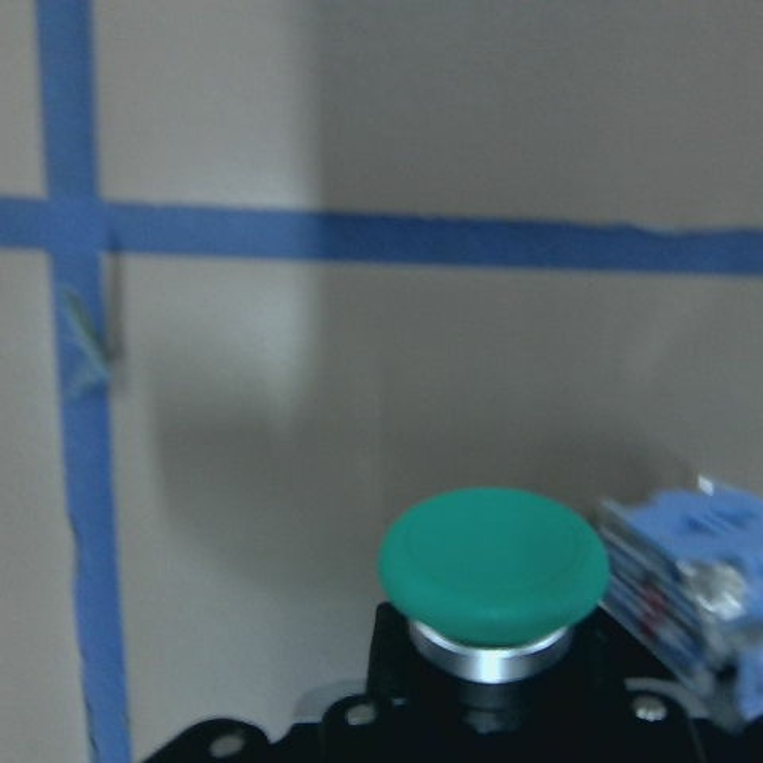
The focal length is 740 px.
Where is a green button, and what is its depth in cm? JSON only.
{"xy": [493, 565], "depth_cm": 12.6}
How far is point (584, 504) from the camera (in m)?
0.18
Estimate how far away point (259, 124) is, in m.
0.16
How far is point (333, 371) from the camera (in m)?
0.17
